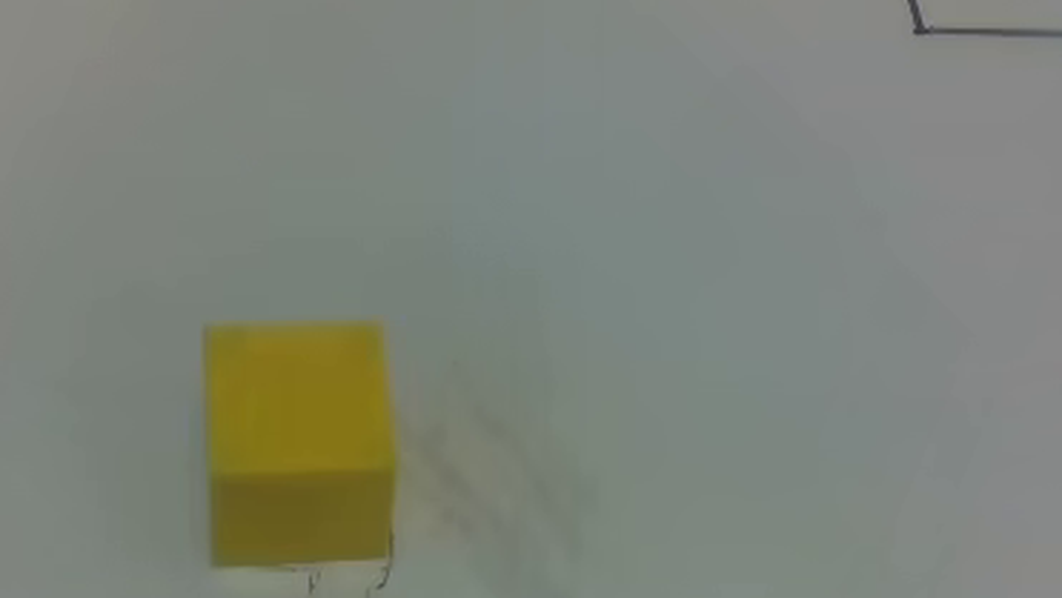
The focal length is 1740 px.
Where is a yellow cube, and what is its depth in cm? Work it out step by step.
Position in the image: (296, 390)
Edge pixels: (300, 324), (300, 562)
Size in the image = 562 − 324 = 238 px
Physical size ≈ 5.1 cm
Distance from the camera = focal length × physical size ÷ size in the image = 1740 × 5.1 ÷ 238 = 37.3 cm
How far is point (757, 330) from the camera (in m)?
0.43
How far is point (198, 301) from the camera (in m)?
0.42
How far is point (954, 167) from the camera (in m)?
0.46
